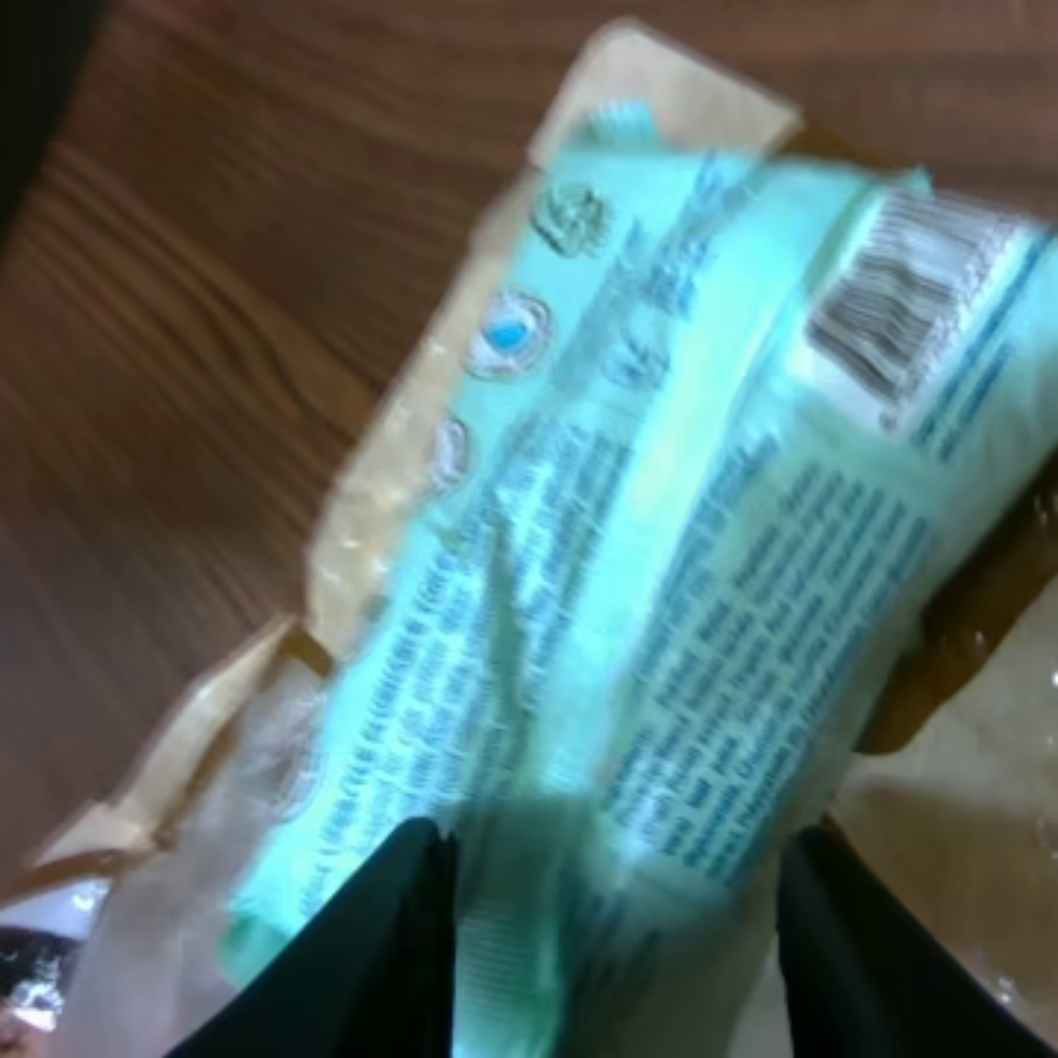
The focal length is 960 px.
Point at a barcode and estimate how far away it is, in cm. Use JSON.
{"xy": [891, 312], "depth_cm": 9.9}
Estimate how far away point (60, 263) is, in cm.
25.7
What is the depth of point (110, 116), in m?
0.252
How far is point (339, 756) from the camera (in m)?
0.104
